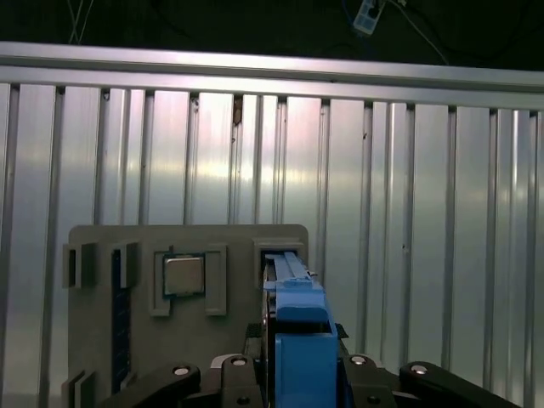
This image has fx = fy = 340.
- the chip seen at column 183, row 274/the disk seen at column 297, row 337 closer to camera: the disk
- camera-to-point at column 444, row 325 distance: 31 cm
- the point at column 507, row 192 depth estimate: 31 cm
